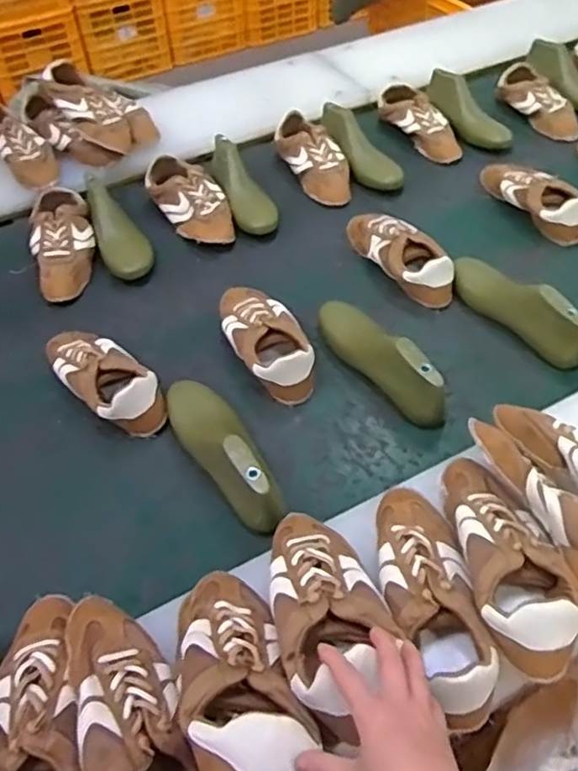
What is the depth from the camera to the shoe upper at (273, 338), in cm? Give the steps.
Edge pixels: (226, 290), (311, 395)
True size parallel to the image plane ~ 19.8 cm
Size in pixels = sqrt((311 - 226)**2 + (395 - 290)**2) = 135 px
Focal length ~ 650 px
Distance = focal length * true size / size in pixels = 650 * 19.8 / 135 = 95.3 cm
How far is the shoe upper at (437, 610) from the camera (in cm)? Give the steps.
Edge pixels: (390, 489), (479, 729)
True size parallel to the image plane ~ 25.5 cm
Size in pixels = sqrt((479 - 390)**2 + (729 - 489)**2) = 256 px
Distance = focal length * true size / size in pixels = 650 * 25.5 / 256 = 64.7 cm
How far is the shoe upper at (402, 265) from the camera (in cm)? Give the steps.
Edge pixels: (353, 216), (451, 300)
True size parallel to the image plane ~ 21.4 cm
Size in pixels = sqrt((451 - 353)**2 + (300 - 216)**2) = 129 px
Distance = focal length * true size / size in pixels = 650 * 21.4 / 129 = 107.8 cm
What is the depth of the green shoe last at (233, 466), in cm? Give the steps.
Edge pixels: (172, 383), (280, 520)
True size parallel to the image plane ~ 21.9 cm
Size in pixels = sqrt((280 - 172)**2 + (520 - 383)**2) = 174 px
Distance = focal length * true size / size in pixels = 650 * 21.9 / 174 = 81.8 cm
